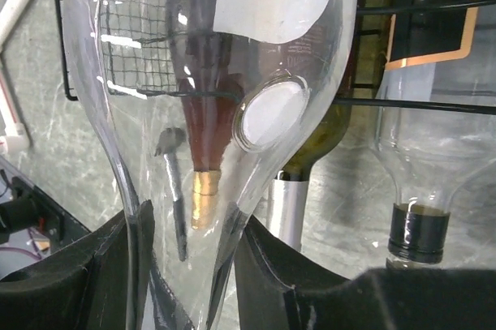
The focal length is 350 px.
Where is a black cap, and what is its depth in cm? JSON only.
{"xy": [420, 225], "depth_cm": 20.0}
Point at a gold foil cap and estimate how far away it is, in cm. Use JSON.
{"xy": [205, 181], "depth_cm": 10.3}
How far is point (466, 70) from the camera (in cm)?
22.3
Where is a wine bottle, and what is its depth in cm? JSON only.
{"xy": [210, 89], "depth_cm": 9.6}
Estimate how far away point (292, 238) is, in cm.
27.1
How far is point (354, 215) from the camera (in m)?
0.29
